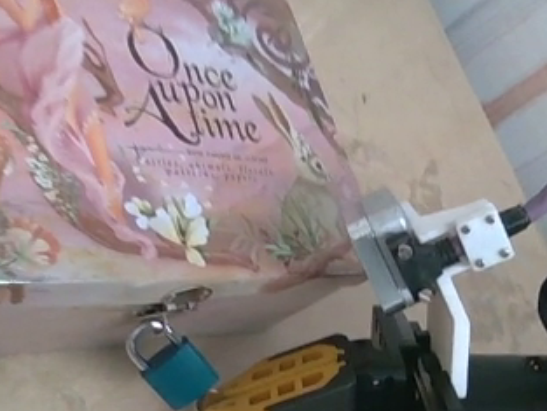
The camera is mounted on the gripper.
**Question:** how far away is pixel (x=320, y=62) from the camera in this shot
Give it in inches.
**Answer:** 22.5

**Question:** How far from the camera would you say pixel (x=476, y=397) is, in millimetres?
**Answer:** 268

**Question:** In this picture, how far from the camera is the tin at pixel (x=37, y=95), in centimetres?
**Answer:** 24.9

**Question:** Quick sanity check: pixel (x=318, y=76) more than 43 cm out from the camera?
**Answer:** Yes

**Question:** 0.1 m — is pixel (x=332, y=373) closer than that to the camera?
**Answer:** No

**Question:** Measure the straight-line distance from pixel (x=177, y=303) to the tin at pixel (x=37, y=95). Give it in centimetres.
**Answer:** 9.4

